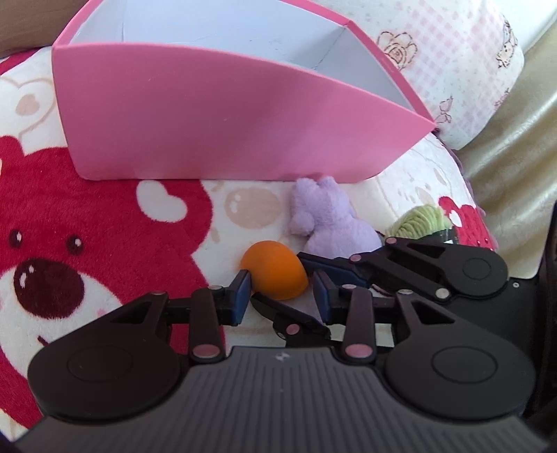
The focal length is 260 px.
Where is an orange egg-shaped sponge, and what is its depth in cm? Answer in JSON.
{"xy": [279, 276], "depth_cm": 14.8}
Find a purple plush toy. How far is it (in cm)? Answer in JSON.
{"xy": [323, 213], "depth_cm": 19.5}
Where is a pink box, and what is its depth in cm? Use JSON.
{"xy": [271, 90], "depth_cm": 12.9}
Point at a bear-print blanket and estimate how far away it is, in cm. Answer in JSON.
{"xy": [84, 247], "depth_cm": 13.0}
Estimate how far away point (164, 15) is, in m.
0.206
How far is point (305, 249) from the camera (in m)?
0.189
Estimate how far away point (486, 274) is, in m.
0.104
